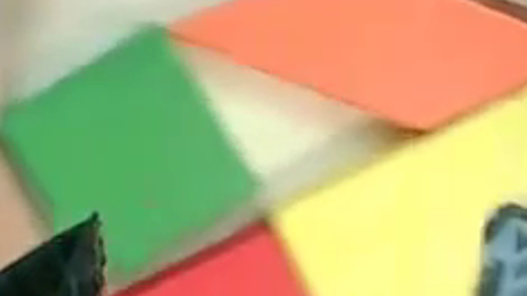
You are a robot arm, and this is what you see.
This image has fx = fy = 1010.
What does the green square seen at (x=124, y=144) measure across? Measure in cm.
About 3.4 centimetres

